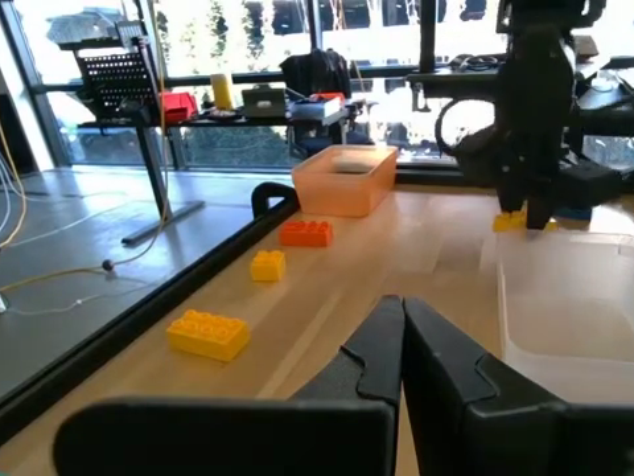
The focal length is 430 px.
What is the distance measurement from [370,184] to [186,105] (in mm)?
1872

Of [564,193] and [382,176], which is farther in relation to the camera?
[382,176]

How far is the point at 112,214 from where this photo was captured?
3308 mm

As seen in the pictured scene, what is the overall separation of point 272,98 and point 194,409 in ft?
7.160

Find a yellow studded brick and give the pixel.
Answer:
(511, 221)

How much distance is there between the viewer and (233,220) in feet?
10.068

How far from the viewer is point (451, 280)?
443 mm

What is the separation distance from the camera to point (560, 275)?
0.392 meters

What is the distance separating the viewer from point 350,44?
8.430 feet

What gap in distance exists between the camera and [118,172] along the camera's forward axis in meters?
3.898

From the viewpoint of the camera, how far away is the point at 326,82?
2.352 metres

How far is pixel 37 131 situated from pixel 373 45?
9.364 feet

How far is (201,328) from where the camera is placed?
0.385 m

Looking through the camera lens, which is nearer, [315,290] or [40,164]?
[315,290]

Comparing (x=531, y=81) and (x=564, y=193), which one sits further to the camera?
(x=564, y=193)

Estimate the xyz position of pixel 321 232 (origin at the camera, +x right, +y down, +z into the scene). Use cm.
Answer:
(0.8, -0.7, 56.3)

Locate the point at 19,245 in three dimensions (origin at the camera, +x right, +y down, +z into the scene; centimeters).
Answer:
(-195.6, 5.0, 302.5)

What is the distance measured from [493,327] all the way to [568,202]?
5.28 inches
